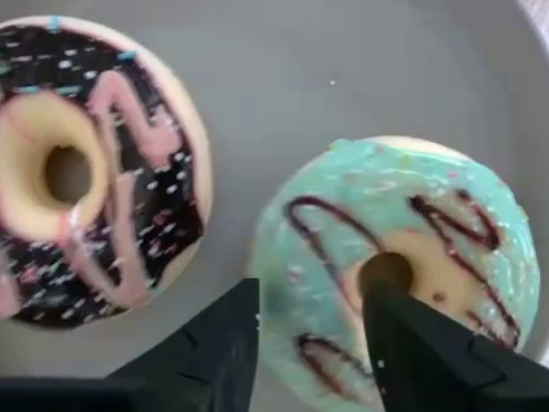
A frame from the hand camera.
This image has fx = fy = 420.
Determine how far the end effector tips are from the donut located at <47, 86>. (Unit: millimetres) No need to be exact.
=> 82
Please report the left/right offset of the grey plate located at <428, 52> from the gripper. (Unit: millimetres) No need to be exact.
=> right 41
How far should the end effector advance along its axis to be level with the grey plate? (Unit: millimetres) No need to be exact.
=> 43
Looking through the gripper camera, what's the vertical distance between the gripper's aim line and the grey plate? (Unit: millimetres) No need to be exact.
=> up 62
